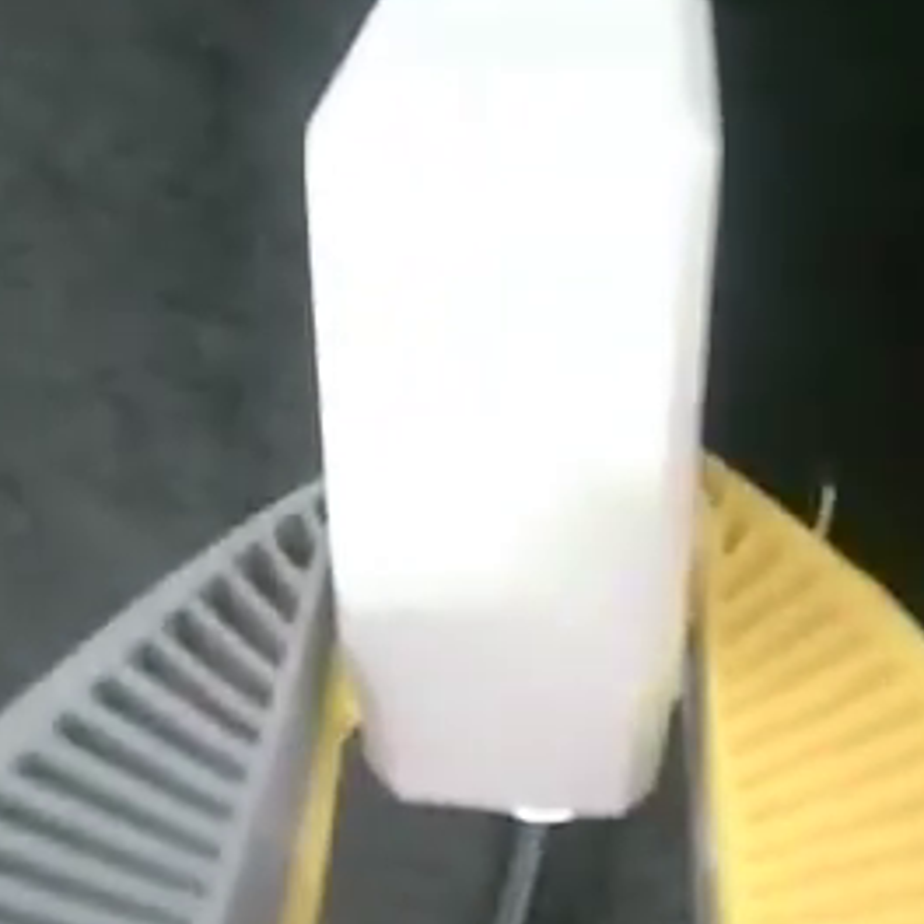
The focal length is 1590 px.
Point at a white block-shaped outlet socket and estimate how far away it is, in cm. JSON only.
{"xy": [512, 134], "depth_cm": 9.1}
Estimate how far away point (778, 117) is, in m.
0.120
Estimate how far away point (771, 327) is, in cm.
12.2
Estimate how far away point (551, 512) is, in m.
0.101
